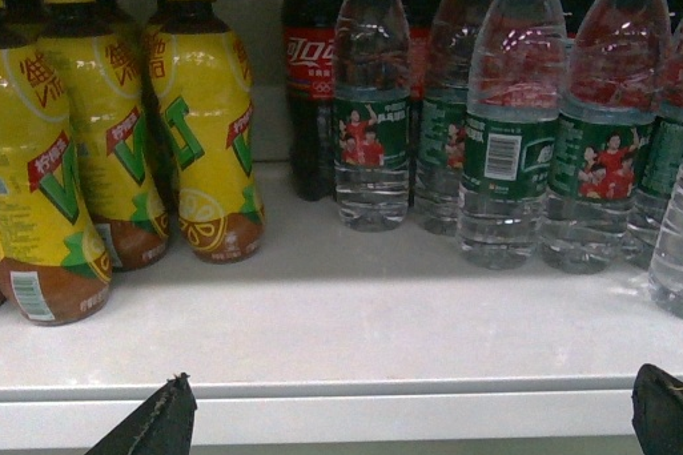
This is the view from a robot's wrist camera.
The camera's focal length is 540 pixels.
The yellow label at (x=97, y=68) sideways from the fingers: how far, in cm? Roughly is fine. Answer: Around 17 centimetres left.
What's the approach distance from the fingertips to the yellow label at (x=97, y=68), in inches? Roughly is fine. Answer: Roughly 11 inches ahead of the tips.
